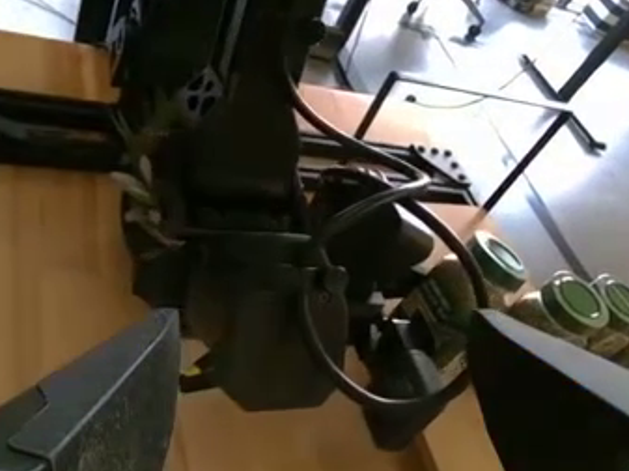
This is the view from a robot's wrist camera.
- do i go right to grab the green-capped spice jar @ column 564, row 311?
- Yes
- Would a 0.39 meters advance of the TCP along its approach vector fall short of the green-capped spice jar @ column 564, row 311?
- No
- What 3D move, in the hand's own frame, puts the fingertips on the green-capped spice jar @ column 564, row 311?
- Right: 0.182 meters; down: 0.134 meters; forward: 0.255 meters
